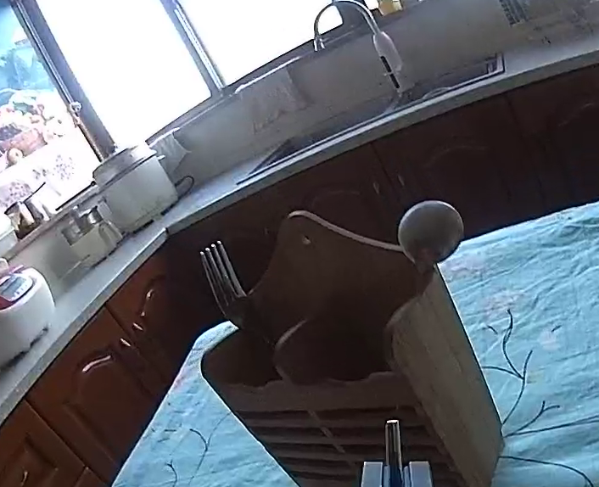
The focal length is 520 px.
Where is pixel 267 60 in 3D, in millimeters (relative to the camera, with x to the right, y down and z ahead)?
(-146, -740, 2024)

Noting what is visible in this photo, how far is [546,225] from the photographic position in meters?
0.499

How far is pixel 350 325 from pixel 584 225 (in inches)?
11.97

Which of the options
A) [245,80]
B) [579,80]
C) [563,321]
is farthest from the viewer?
[245,80]

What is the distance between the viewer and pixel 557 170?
1135 mm

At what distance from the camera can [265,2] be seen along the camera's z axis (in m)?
1.928

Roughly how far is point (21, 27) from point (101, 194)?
3.663 feet

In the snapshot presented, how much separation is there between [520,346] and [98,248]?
1717 millimetres

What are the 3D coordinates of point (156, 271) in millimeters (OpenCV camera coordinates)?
(-429, 71, 1529)

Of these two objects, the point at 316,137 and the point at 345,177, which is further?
the point at 316,137

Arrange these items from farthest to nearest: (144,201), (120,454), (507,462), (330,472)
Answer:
(144,201) > (120,454) > (330,472) > (507,462)

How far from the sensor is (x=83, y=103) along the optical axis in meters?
2.338

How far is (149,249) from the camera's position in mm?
1528

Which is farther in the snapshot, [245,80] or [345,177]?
[245,80]

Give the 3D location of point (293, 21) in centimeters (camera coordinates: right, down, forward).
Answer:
(-5.3, -87.4, 192.9)

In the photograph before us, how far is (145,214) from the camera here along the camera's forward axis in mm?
1917

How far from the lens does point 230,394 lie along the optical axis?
1.036 ft

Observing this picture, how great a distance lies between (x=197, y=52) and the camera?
6.842 feet

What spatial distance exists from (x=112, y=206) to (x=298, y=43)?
931 mm

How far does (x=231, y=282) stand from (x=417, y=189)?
1.007 m

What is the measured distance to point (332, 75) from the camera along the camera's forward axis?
1759 millimetres

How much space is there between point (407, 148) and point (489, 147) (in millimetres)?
197
